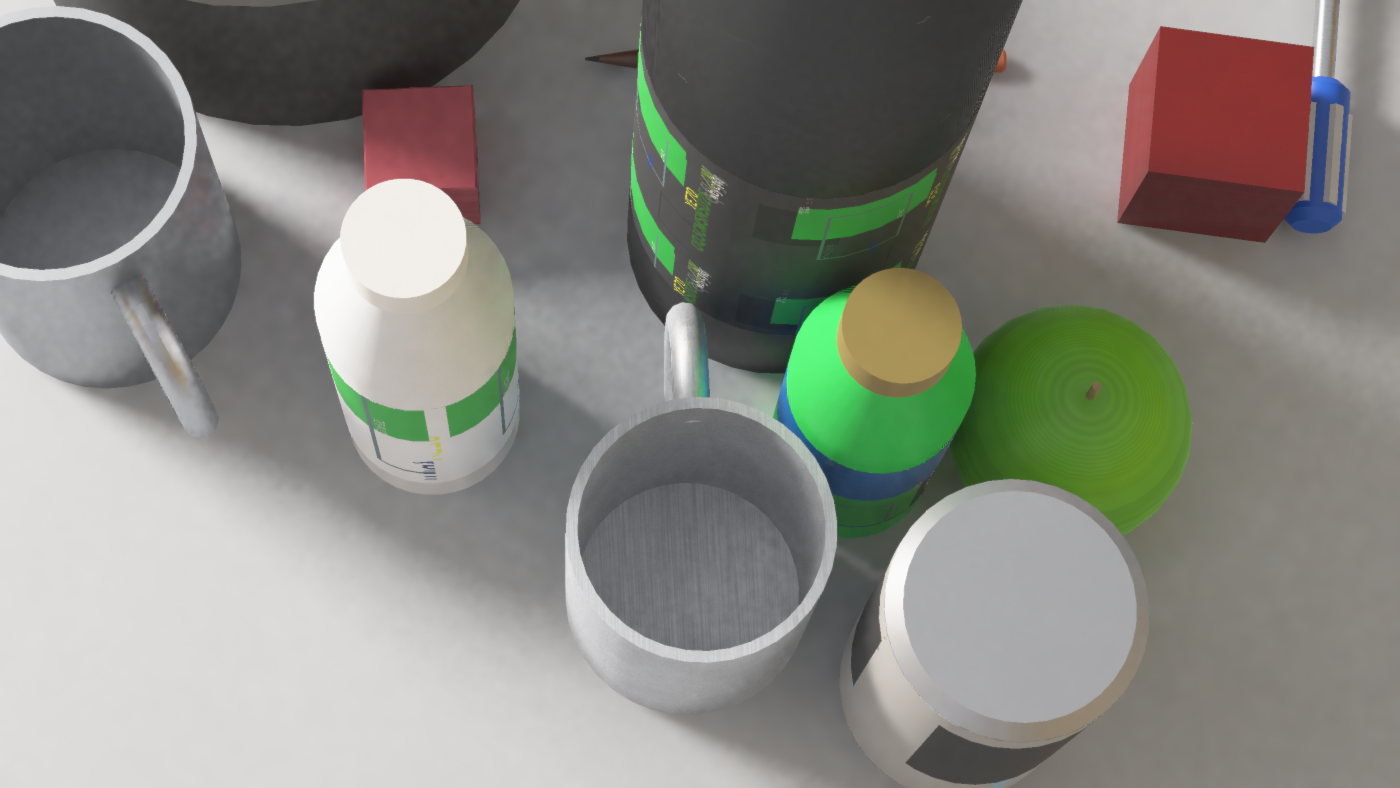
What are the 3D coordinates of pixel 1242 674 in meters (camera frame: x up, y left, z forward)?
(-0.082, -0.158, 0.789)

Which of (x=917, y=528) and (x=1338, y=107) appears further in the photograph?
(x=1338, y=107)

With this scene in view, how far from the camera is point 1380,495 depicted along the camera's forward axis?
0.806m

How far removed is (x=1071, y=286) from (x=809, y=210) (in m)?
0.175

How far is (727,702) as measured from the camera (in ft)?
2.520

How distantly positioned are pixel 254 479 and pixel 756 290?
0.165m

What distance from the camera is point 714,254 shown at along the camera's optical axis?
0.719 meters

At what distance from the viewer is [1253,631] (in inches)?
31.22

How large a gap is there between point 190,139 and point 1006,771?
0.272m

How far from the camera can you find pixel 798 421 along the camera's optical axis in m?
0.717

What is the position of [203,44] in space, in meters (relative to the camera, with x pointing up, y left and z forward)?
(0.098, 0.139, 0.759)

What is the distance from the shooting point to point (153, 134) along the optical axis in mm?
791

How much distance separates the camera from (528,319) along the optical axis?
31.80 inches

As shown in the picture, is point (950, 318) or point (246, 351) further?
point (246, 351)

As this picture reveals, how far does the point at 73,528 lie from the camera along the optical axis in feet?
2.572

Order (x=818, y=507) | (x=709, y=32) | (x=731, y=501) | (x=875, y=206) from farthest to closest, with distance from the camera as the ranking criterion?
(x=731, y=501) > (x=818, y=507) > (x=875, y=206) > (x=709, y=32)

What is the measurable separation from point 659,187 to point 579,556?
99mm

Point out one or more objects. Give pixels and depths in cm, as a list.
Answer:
- can [993,637]: 66.4 cm
- block [1216,134]: 78.5 cm
